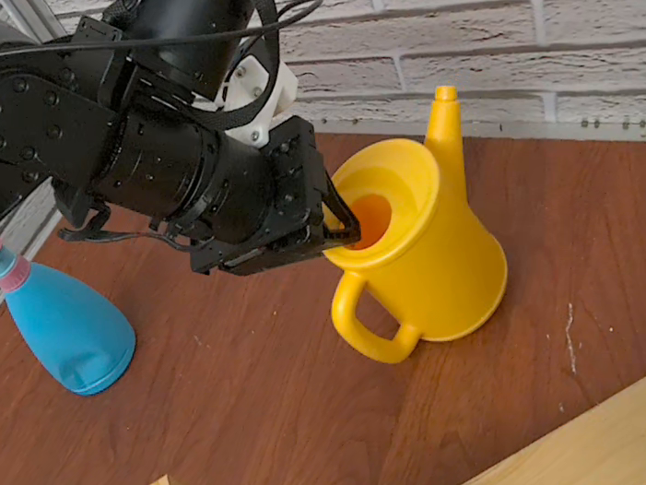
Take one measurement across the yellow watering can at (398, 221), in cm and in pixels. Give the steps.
Physical size ≈ 15.0 cm
Opposite edges: (375, 143), (435, 342)
Size in pixels = √((435 - 375)² + (342 - 143)²) = 208 px
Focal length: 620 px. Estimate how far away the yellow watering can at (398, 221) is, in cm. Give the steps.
Depth = focal length · physical size / size in pixels = 620 · 15.0 / 208 = 44.7 cm
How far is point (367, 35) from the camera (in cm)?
62.2
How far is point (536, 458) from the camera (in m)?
0.34
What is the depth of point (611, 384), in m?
0.42
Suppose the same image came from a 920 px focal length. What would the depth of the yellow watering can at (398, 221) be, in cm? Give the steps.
Depth = focal length · physical size / size in pixels = 920 · 15.0 / 208 = 66.3 cm
